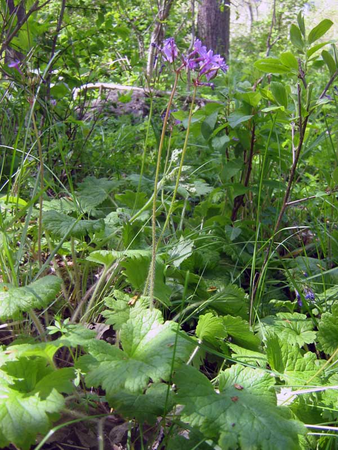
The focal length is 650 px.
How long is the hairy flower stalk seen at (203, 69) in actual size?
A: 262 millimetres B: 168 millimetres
A: 262 millimetres
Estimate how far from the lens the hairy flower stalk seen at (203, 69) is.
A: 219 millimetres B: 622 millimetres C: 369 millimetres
B: 622 millimetres
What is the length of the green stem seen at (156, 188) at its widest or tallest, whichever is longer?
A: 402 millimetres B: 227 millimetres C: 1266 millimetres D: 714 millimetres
B: 227 millimetres
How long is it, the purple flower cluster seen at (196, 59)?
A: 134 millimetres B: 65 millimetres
B: 65 millimetres
